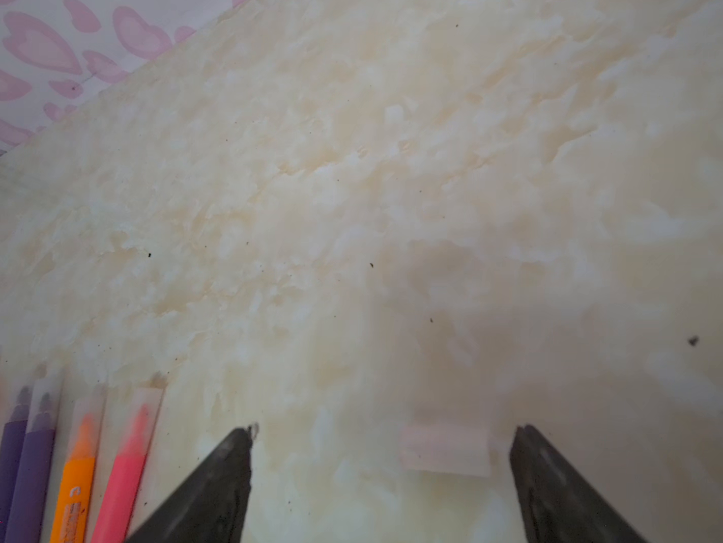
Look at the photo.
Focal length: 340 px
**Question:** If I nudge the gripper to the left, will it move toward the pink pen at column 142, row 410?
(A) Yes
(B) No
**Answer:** A

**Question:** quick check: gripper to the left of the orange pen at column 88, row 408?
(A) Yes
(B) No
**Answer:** B

